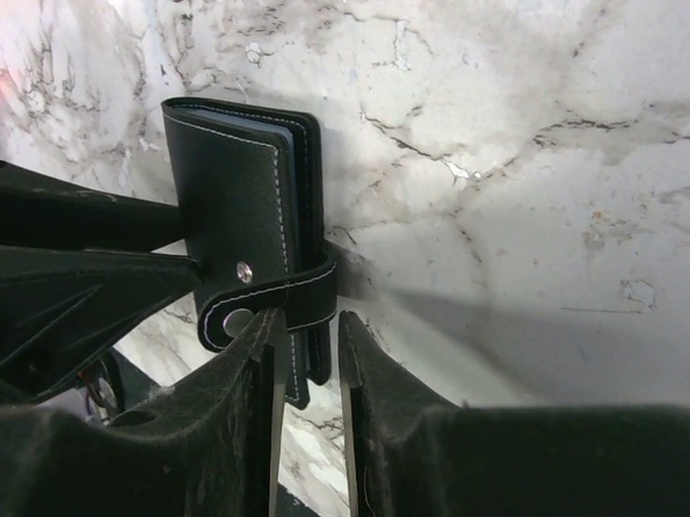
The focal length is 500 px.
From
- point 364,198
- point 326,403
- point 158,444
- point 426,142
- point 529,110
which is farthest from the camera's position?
point 326,403

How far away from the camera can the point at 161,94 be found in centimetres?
21.0

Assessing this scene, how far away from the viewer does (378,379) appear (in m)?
0.091

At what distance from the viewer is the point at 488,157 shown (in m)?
0.120

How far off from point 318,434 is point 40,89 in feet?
0.886

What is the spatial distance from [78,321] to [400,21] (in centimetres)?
15.5

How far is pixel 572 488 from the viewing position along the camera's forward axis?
1.21 inches

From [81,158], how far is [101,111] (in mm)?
55

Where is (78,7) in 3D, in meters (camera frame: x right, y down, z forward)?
(-0.128, -0.120, 0.234)

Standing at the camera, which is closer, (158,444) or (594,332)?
(158,444)

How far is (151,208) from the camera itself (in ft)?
0.673

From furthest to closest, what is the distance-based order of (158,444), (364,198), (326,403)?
(326,403), (364,198), (158,444)

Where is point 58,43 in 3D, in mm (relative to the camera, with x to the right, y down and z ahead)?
(-155, -116, 264)

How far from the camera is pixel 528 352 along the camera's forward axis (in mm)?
132

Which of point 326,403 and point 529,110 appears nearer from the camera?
point 529,110

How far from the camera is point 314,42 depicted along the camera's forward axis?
14.3 centimetres

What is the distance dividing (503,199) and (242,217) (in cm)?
8.6

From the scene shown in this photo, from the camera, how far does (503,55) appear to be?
109 millimetres

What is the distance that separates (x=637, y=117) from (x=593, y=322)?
0.153ft

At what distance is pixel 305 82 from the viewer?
5.96 inches

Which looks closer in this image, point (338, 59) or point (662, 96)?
point (662, 96)

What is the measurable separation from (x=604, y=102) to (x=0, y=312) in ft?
0.636

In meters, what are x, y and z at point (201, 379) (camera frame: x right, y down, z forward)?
(-0.027, 0.022, 0.092)
